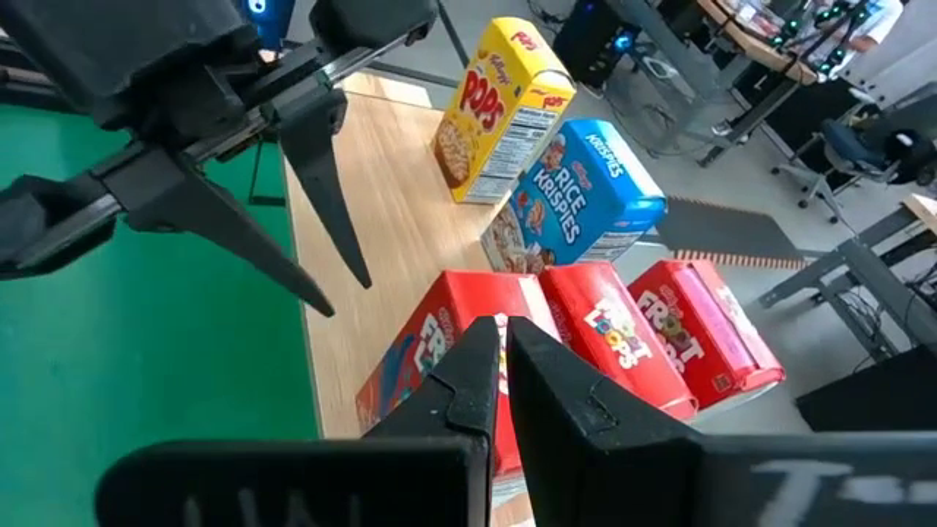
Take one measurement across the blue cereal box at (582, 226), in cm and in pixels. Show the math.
True size ≈ 8.2 cm
Opposite edges: (527, 171), (614, 258)
Size in pixels = sqrt((614 - 527)^2 + (258 - 171)^2) = 123 px
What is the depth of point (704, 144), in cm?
346.1
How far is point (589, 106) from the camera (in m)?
3.16
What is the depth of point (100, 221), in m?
0.17
